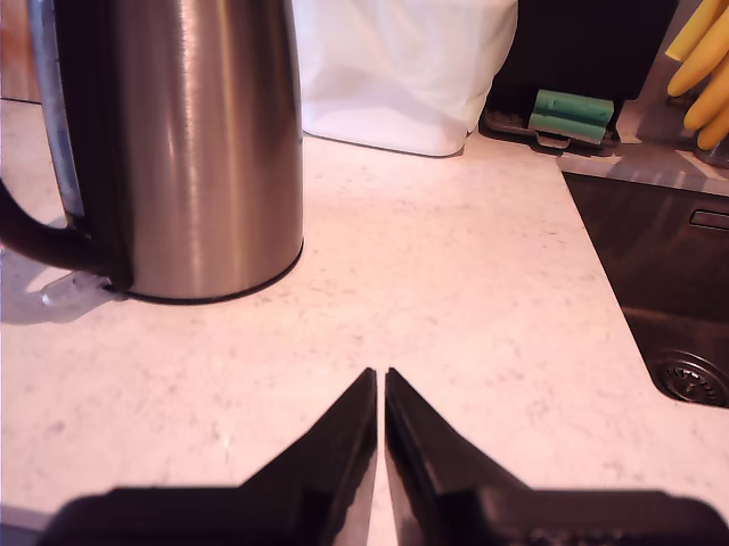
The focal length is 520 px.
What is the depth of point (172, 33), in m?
0.250
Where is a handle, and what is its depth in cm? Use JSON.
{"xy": [34, 233], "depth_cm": 26.7}
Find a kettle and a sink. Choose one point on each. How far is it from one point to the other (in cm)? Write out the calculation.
Kettle: at (182, 148), depth: about 28.1 cm
Sink: at (672, 284), depth: about 74.9 cm
Offset in the image plane: about 54.1 cm
Depth offset = 74.9 - 28.1 = 46.8 cm
Total distance = sqrt(offset in the image plane^2 + depth offset^2) = sqrt(54.1^2 + 46.8^2) = 71.5 cm
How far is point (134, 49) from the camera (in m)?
0.249
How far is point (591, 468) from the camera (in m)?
0.270
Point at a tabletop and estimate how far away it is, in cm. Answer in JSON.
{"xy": [456, 296], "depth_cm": 38.4}
